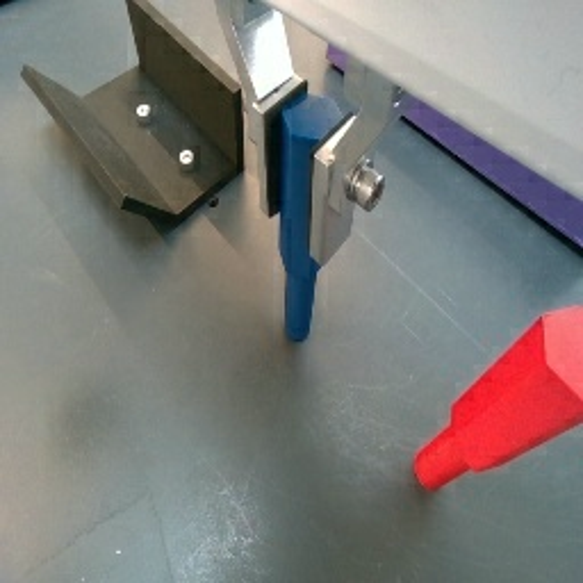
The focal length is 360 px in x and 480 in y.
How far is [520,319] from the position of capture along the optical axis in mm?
212

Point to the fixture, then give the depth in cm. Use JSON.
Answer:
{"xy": [144, 128], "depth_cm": 25.6}

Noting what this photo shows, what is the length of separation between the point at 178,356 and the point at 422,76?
0.16m

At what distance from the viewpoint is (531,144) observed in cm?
6.1

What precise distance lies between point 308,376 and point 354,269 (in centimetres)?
6.2

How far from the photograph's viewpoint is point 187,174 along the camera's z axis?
0.785 feet

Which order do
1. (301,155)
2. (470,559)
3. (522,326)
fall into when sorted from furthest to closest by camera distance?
(522,326), (470,559), (301,155)

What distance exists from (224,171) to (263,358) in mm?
104

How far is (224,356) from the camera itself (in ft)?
0.64

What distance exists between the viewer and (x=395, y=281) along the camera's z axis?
0.720 ft

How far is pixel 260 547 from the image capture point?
0.515 feet

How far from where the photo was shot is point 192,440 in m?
0.17

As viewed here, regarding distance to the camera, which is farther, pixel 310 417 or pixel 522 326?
pixel 522 326

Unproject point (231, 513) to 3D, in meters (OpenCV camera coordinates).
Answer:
(-0.025, 0.077, 0.162)

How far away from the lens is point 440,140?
10.51 inches

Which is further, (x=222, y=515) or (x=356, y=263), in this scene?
(x=356, y=263)

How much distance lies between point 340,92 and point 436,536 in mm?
248

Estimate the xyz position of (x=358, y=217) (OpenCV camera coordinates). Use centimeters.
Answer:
(5.0, -3.7, 23.9)
